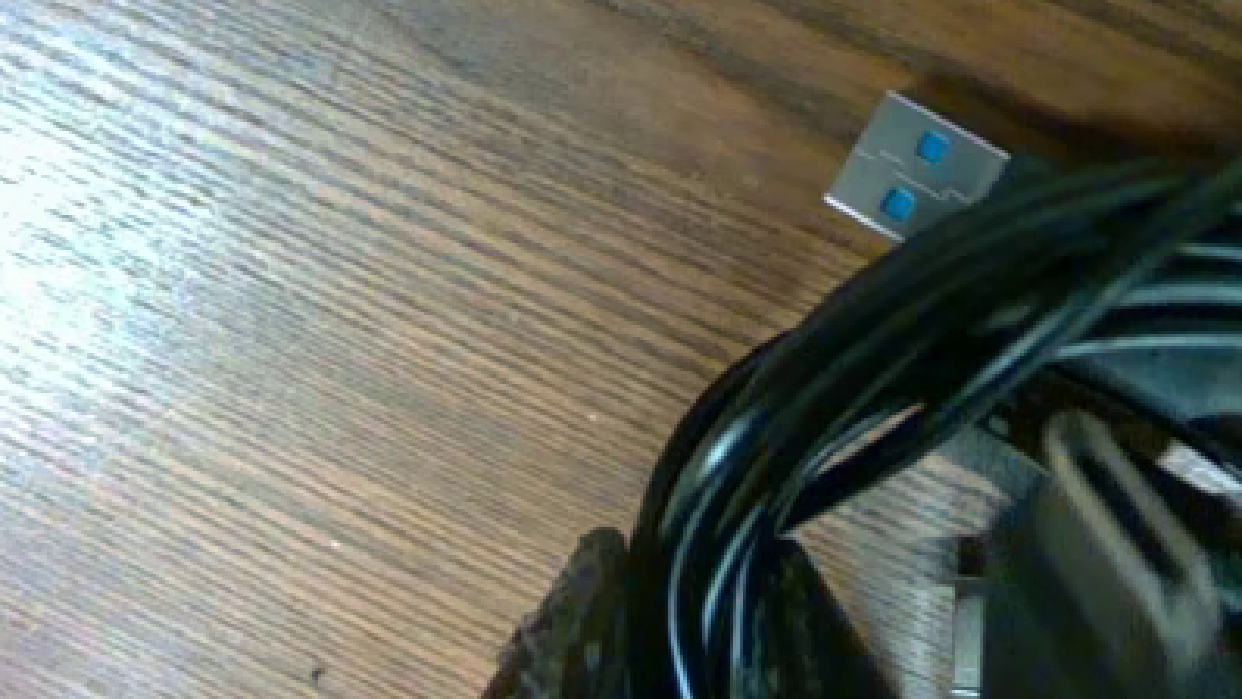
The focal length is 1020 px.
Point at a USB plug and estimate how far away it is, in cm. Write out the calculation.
Location: (922, 170)
Endpoints: (885, 233), (949, 122)
Size in pixels = √((949 - 885)² + (233 - 122)²) = 128 px
Actual size ≈ 1.3 cm
Distance = focal length × actual size / size in pixels = 1020 × 1.3 / 128 = 10.4 cm
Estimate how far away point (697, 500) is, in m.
0.091
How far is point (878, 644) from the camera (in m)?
0.118
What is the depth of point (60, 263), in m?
0.125
